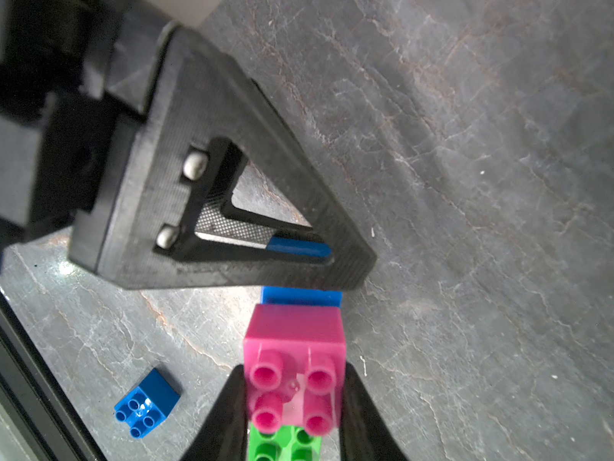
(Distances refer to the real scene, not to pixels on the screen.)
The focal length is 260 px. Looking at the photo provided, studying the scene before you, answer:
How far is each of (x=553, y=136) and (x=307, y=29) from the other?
15.4cm

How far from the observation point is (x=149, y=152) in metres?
0.06

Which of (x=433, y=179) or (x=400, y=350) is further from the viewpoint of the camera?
(x=400, y=350)

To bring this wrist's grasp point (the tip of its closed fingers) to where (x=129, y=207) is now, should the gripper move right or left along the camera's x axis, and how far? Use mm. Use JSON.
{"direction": "left", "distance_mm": 40}

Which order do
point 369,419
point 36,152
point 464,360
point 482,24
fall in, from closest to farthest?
point 36,152
point 369,419
point 482,24
point 464,360

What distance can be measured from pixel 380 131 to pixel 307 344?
13.0 cm

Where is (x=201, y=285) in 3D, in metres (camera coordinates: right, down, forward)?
(-0.033, 0.016, 0.079)

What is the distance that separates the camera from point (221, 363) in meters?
0.20

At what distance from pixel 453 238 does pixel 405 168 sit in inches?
2.04

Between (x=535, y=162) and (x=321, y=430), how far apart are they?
17.9cm

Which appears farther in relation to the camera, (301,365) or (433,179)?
(433,179)

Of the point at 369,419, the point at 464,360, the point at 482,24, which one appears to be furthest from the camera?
the point at 464,360

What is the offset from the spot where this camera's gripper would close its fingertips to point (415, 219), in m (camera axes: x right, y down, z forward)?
(0.073, -0.057, 0.074)

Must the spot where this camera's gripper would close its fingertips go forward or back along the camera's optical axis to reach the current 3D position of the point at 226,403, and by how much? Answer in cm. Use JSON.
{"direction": "back", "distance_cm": 2.3}

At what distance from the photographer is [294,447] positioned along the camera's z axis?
10.6 cm

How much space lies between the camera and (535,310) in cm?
17.4

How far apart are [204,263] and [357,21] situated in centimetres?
15.7

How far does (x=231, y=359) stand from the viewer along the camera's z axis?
196mm

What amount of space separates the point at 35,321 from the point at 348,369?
0.27 meters

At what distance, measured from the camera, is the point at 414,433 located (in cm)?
19.5

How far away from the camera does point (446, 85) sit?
15.5cm

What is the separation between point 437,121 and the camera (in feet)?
0.52

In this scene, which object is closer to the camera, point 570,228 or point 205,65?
point 205,65

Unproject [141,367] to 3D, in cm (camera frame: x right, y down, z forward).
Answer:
(-13.6, 10.4, 20.4)

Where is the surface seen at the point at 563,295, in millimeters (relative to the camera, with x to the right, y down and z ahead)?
(161, 38, 171)

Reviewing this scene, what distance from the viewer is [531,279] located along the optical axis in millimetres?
171

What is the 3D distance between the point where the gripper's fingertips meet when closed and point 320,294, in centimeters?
3.0
